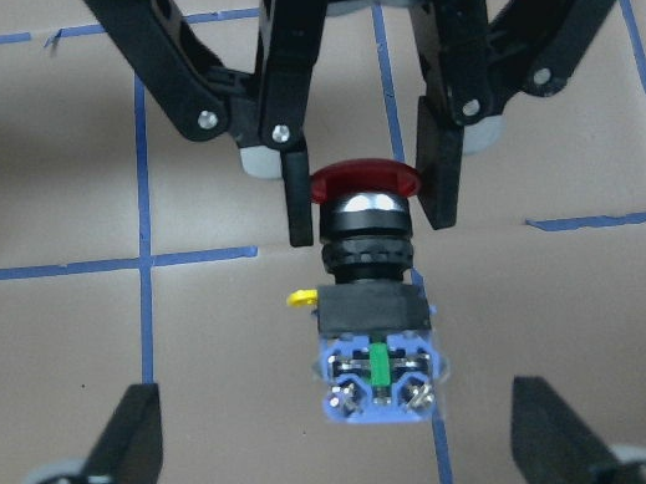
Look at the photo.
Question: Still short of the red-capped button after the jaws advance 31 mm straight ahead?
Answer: no

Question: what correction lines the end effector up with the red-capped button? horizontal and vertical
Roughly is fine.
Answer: 4 mm to the right / 58 mm up

